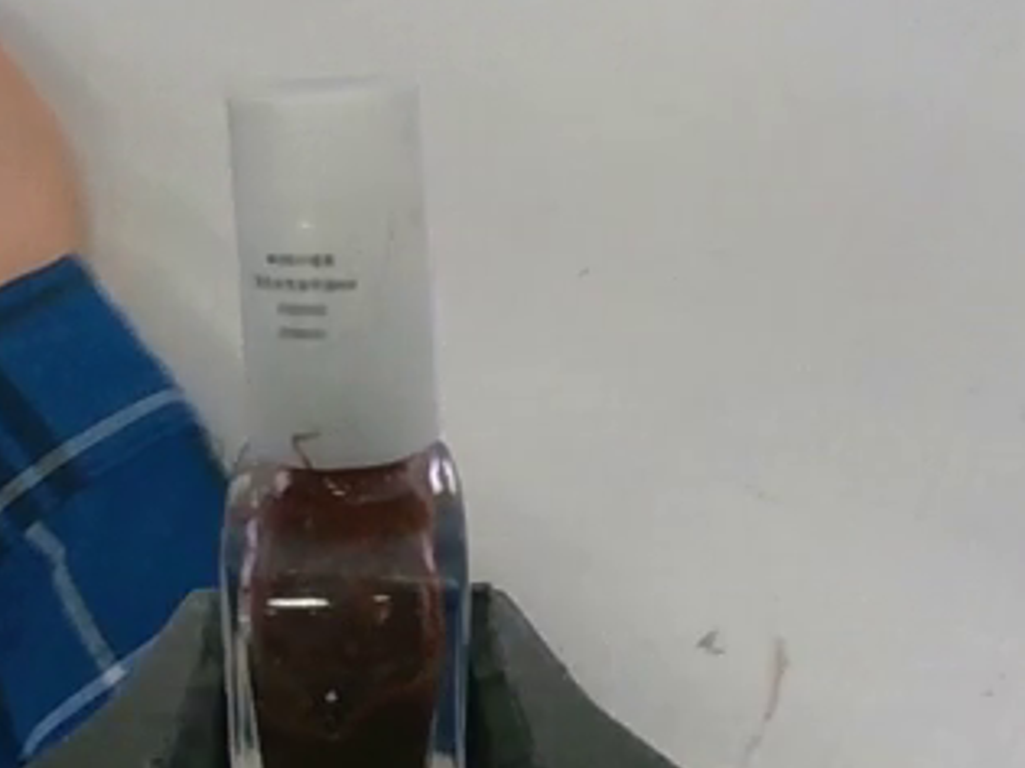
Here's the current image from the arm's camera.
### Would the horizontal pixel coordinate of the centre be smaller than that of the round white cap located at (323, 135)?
no

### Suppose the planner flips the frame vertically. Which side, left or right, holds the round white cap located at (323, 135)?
left

